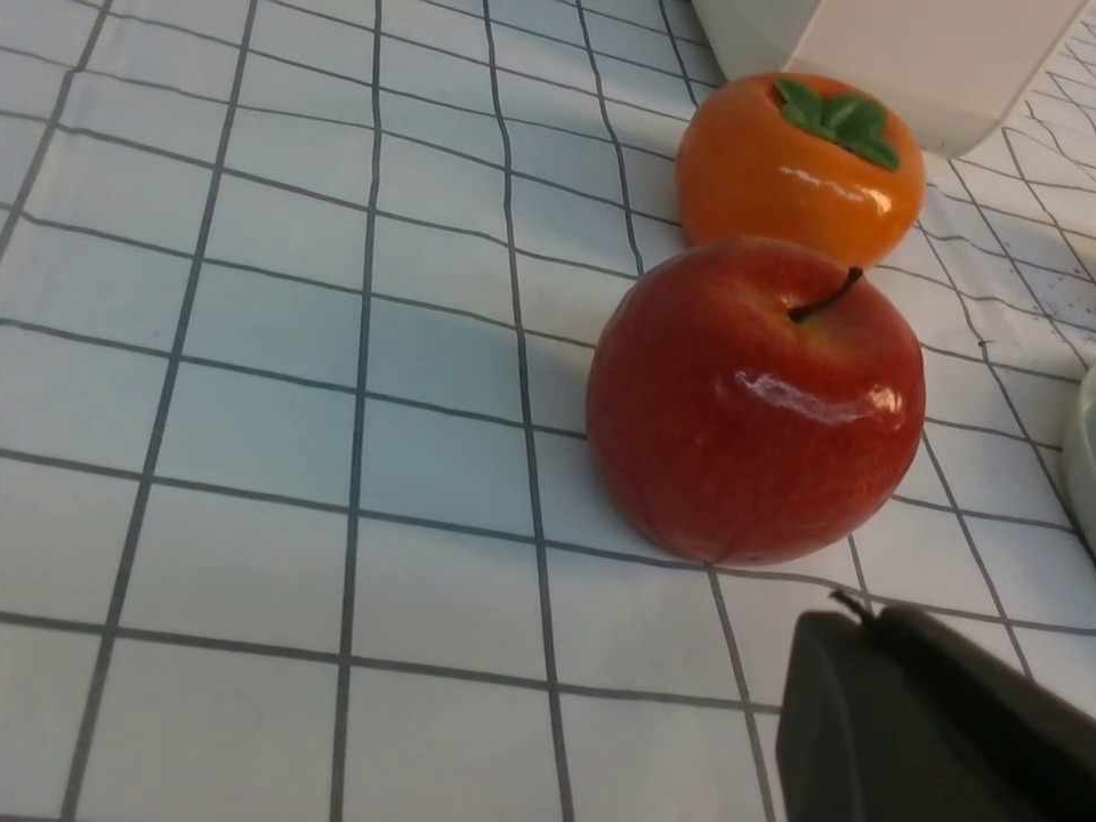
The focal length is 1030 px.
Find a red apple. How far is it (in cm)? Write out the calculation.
Position in the image: (755, 397)
Edge pixels: (587, 401), (924, 401)
Apparent size = 924 - 587 = 337 px
Physical size: about 7.5 cm
Depth = focal length * physical size / apparent size = 1030 * 7.5 / 337 = 22.9 cm
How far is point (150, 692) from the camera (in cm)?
19.8
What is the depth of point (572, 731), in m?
0.22
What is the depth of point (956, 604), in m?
0.29
